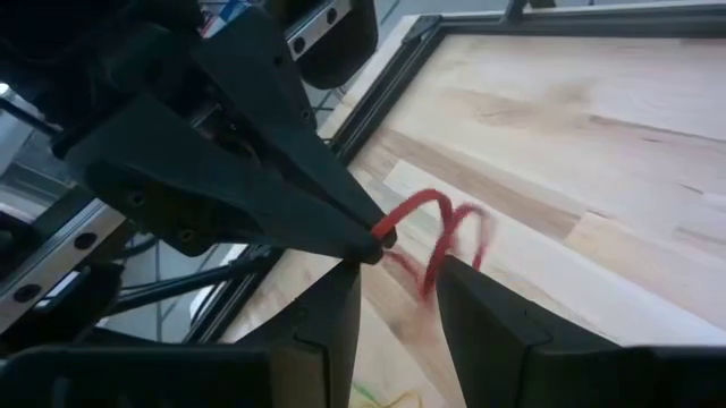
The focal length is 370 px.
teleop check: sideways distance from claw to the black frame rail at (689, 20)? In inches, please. 11.3 in right
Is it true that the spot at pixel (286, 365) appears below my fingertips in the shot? yes
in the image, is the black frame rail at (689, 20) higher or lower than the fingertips higher
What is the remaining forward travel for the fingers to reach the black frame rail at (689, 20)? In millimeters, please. 278 mm
